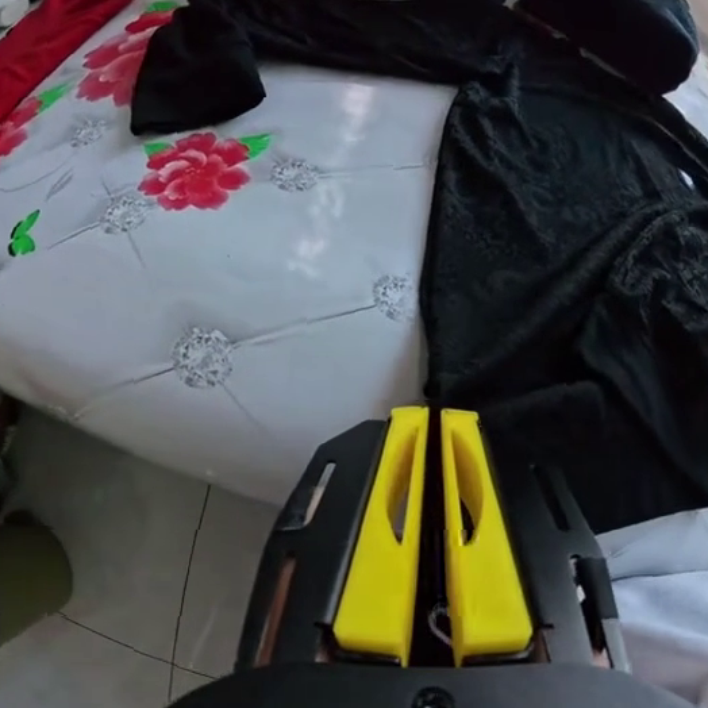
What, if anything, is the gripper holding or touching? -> Seemingly the edge of the black fabric
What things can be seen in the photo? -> Black garment, floral-patterned cover, red fabric, tiled floor, gripper
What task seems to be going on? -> Probably folding or handling clothes
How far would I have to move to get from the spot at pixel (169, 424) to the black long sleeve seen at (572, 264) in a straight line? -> 350mm.
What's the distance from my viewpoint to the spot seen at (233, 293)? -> 249mm.
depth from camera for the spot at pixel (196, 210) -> 268mm.
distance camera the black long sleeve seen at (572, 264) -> 308mm.
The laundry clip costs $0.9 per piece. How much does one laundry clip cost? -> $0.9
